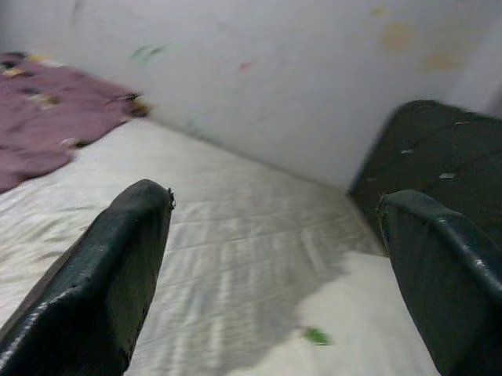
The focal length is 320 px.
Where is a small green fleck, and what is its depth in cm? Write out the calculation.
Position in the image: (314, 334)
Edge pixels: (304, 328), (329, 345)
Size in pixels = sqrt((329 - 304)^2 + (345 - 328)^2) = 30 px
Real size: about 4.5 cm
Distance from the camera = focal length * real size / size in pixels = 320 * 4.5 / 30 = 48.0 cm
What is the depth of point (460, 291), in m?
0.066
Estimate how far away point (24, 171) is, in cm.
75.7
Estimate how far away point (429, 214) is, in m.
0.077
